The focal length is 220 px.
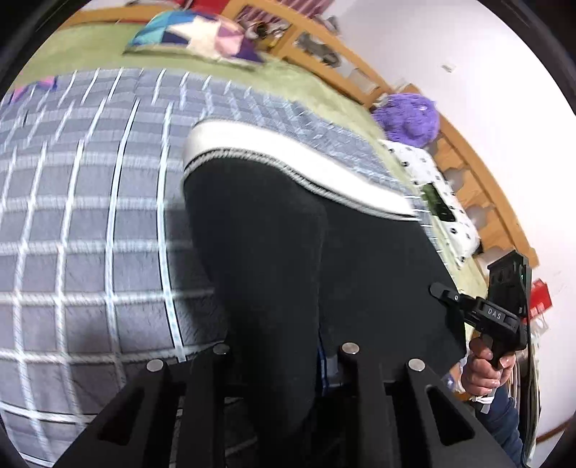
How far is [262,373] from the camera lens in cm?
7.3

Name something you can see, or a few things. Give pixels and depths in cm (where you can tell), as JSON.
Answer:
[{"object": "black pants", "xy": [274, 252]}, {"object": "white waistband", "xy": [288, 162]}, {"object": "patchwork pillow", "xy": [194, 36]}, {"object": "spotted pillow", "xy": [462, 235], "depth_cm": 67.1}, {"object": "grey checked blanket", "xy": [90, 216]}, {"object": "purple plush", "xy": [407, 119], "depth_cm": 90.3}]

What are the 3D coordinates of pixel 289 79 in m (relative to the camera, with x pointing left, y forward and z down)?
(-0.019, 0.579, -0.568)

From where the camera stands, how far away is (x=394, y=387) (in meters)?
0.062

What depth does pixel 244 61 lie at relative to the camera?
0.415 m

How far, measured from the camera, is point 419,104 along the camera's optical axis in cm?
84.6

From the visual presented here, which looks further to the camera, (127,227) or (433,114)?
(433,114)

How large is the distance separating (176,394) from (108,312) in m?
0.081

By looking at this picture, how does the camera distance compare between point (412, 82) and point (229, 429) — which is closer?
point (229, 429)

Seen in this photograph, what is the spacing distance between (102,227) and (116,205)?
0.022 m

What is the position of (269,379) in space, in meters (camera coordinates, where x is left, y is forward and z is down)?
(0.006, 0.071, 0.047)

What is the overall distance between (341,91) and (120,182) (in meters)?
1.215

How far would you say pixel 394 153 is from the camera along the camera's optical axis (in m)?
0.848

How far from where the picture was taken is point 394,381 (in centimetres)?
6.1

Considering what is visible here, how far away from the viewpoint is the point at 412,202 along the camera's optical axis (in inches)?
18.82

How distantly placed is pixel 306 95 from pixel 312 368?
73.2cm

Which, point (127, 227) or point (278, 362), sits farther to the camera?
point (127, 227)

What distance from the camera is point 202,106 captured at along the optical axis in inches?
9.68
